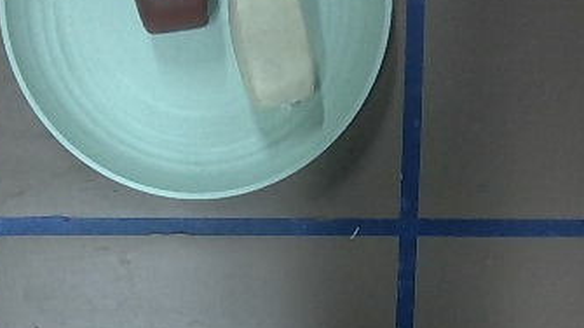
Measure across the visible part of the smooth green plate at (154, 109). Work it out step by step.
Real span ≈ 19.8 cm
Edges: (0, 16), (389, 16)
Apparent span = 389 - 0 = 389 px
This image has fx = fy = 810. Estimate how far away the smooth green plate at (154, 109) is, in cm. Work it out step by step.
Depth = focal length × real span / apparent span = 810 × 19.8 / 389 = 41.2 cm
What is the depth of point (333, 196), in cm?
45.1
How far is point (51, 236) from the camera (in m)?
0.45
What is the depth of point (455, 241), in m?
0.45
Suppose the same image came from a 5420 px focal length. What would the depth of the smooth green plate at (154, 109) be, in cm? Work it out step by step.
Depth = focal length × real span / apparent span = 5420 × 19.8 / 389 = 275.9 cm
